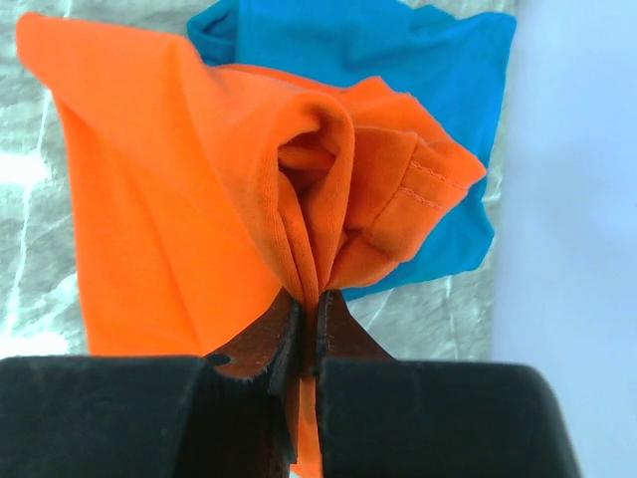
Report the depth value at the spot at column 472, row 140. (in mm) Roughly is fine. 316
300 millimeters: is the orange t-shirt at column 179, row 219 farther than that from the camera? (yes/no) No
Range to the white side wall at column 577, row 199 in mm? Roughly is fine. 343
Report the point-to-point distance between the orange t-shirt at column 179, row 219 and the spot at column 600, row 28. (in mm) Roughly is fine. 365
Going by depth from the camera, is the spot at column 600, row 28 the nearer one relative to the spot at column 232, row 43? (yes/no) No
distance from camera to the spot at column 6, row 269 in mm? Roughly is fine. 233
